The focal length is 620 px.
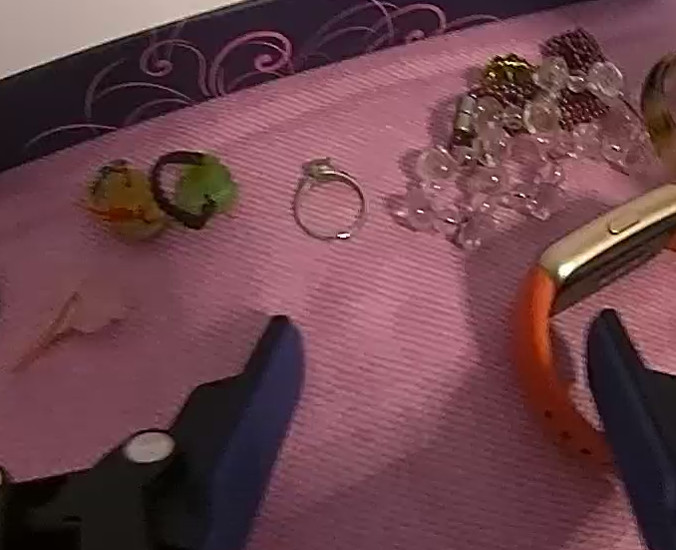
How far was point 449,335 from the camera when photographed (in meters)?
0.134

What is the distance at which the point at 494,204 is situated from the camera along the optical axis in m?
0.150

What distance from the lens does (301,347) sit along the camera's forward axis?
0.396ft

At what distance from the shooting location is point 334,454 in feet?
0.403

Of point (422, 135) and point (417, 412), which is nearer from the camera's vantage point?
point (417, 412)

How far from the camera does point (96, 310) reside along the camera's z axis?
14.1cm

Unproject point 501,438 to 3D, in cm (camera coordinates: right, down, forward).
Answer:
(3.2, 3.5, 12.2)

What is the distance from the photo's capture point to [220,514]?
7.8cm

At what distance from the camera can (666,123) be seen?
0.141 meters

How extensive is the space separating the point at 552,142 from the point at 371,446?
0.096 meters

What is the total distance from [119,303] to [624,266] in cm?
11.9

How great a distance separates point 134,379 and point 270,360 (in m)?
0.044

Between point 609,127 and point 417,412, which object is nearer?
point 417,412

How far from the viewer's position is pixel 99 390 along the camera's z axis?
0.131 m

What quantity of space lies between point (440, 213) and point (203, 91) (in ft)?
0.246

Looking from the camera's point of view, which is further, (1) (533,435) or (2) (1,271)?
(2) (1,271)

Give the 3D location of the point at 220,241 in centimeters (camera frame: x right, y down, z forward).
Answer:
(-2.9, -0.8, 14.9)

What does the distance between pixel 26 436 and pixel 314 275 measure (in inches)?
3.13

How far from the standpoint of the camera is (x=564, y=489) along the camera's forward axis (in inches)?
4.54

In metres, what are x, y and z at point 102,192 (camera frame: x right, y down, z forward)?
(-0.061, -0.019, 0.149)

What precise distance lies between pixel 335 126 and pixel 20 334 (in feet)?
0.330
